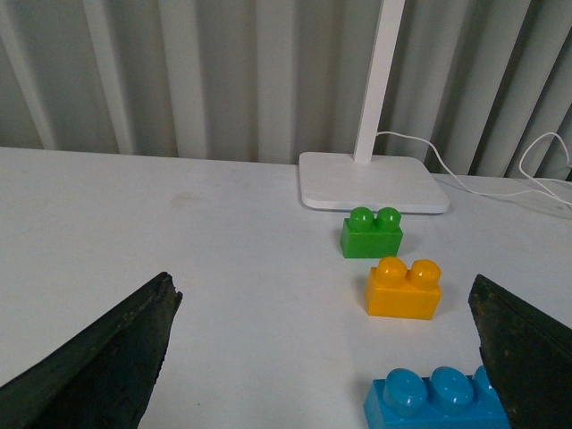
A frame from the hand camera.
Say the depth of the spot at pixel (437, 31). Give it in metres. Looks like 0.537 meters.
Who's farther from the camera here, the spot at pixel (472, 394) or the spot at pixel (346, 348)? The spot at pixel (346, 348) is the more distant one.
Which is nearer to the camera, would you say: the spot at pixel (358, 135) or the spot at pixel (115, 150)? That's the spot at pixel (358, 135).
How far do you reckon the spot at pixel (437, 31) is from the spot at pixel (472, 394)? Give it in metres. ~0.517 meters
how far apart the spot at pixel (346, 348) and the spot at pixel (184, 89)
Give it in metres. Roughly 0.496 meters in a straight line.
